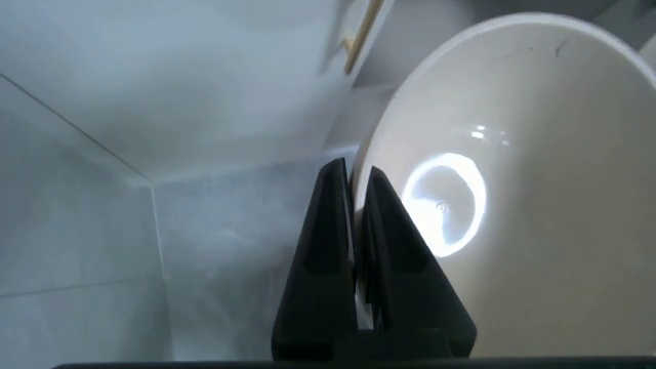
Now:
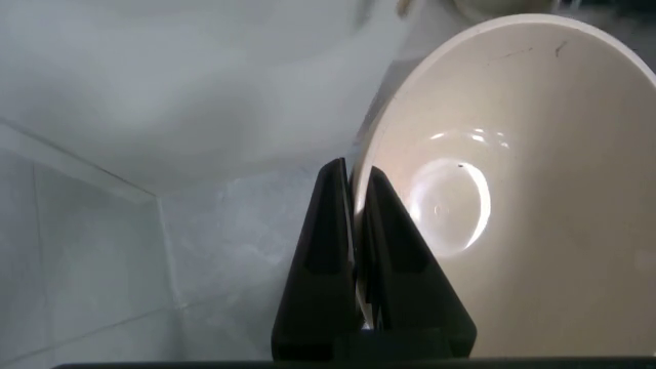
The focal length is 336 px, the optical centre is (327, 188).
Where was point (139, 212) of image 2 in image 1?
[131, 192]
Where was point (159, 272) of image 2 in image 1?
[145, 247]
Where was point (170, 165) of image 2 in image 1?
[163, 153]
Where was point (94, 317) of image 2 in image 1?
[91, 279]
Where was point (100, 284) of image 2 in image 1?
[96, 252]
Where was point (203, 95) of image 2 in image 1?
[196, 99]
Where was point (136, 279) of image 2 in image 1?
[126, 251]
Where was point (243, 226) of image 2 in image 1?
[225, 210]
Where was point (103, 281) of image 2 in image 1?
[98, 250]
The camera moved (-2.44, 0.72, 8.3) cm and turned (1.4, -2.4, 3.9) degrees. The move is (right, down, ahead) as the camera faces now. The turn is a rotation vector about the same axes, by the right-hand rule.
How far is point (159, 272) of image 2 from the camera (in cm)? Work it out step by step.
Match in image 1: (145, 247)
Lens distortion: small
Without the rotation = (145, 247) rotated by (-1.4, 2.4, -3.9) degrees = (167, 266)
Shift in x = 167 - 159 = 8 px, too small to triangulate
Depth by eye ~ 66.0 cm
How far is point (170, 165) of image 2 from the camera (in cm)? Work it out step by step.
Match in image 1: (163, 153)
Lens distortion: small
Without the rotation = (163, 153) rotated by (-1.4, 2.4, -3.9) degrees = (179, 172)
Shift in x = 179 - 170 = 9 px, too small to triangulate
Depth by eye ~ 53.6 cm
